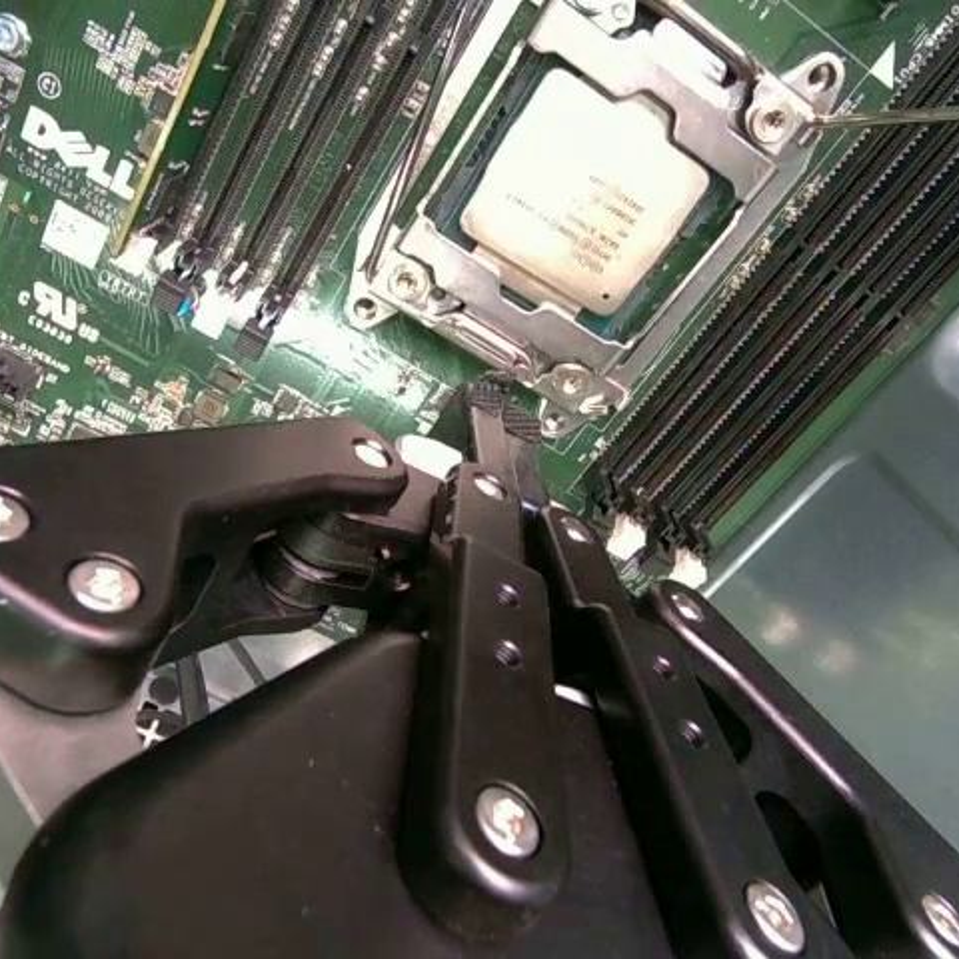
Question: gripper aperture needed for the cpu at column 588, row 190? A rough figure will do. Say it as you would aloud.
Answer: four centimetres

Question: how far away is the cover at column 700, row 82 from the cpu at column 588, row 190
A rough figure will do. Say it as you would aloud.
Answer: three centimetres

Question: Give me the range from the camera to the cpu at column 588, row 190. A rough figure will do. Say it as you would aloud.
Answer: seventeen centimetres

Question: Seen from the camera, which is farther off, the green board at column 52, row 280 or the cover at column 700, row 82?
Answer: the green board

